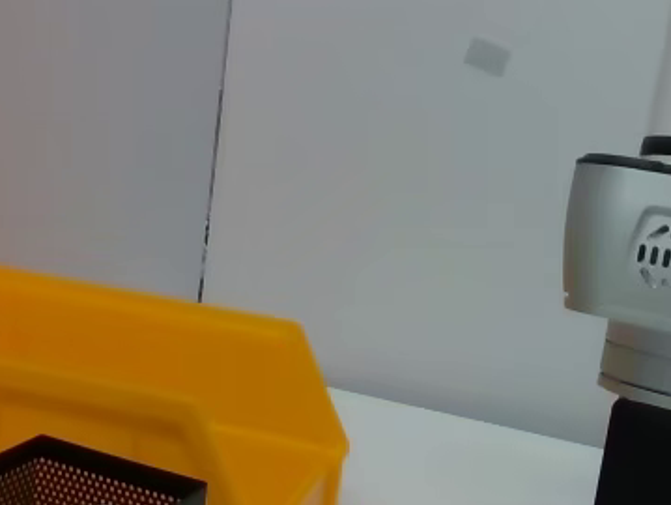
> Is it the surface at (187,45) or the surface at (617,272) that's farther from the camera? Return JSON.
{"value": "surface at (187,45)"}
> Need to know if the surface at (589,6) is further from the camera than the surface at (21,318). Return JSON.
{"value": true}
> If you measured straight from the surface at (589,6) to the surface at (187,45) with a ruler, what would you get? Answer in cm. Return JSON.
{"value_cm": 28.4}
> So how far away from us is the surface at (387,279) in this picture? Answer in cm. Return JSON.
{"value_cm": 86.3}
> does the surface at (406,30) exceed 60 cm in distance from the camera
Return JSON.
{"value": true}
> What's the as-the-crow-flies distance from the surface at (387,279) to the surface at (434,432)? Answer in cm. Return JSON.
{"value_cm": 13.0}
